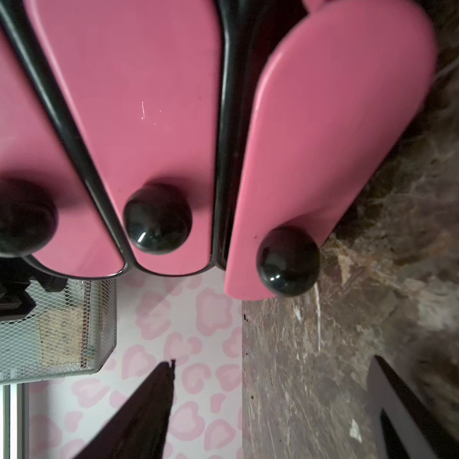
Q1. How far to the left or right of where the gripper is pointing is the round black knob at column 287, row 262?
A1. I'd say 0.9 cm right.

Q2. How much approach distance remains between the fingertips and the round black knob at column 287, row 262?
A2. Around 3.3 cm to go.

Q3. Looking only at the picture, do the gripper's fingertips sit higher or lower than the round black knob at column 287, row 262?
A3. The gripper's fingertips are lower in the picture.

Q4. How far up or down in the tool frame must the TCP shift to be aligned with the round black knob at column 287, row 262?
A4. Move 2.6 cm up.

